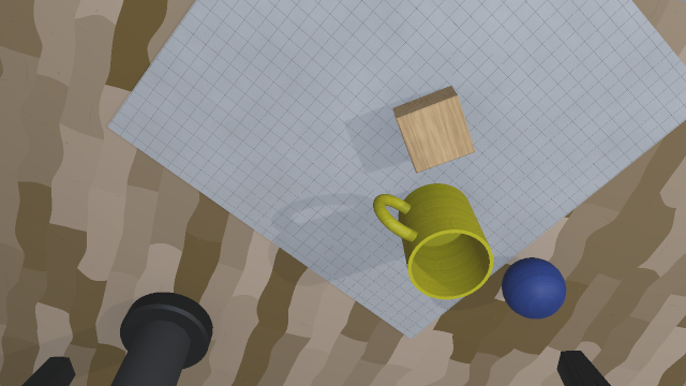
Operator: Taking 1000 millimetres as the threshold, is the point at (x=508, y=164) beyond it from the camera?
A. No B. Yes
Robot: A. No
Operator: What's the camera's distance to the block at (x=434, y=129)?
A. 403 millimetres B. 1298 millimetres C. 723 millimetres
Robot: A. 403 millimetres
Operator: depth from camera for the mug at (x=444, y=254)
A. 469 millimetres B. 275 millimetres
Robot: A. 469 millimetres
Operator: How far is the ball at (x=534, y=287) from me, looking through this camera?
A. 296 millimetres B. 450 millimetres
Robot: B. 450 millimetres
Operator: I want to know how far the point at (x=385, y=25) is from the camera.
A. 393 millimetres B. 795 millimetres C. 1606 millimetres
Robot: A. 393 millimetres
Operator: Quick one: depth of the point at (x=281, y=168)?
A. 450 millimetres B. 299 millimetres
Robot: A. 450 millimetres
Operator: camera to the point at (x=97, y=65) distance pls
A. 1279 millimetres B. 723 millimetres C. 231 millimetres D. 409 millimetres
Robot: D. 409 millimetres
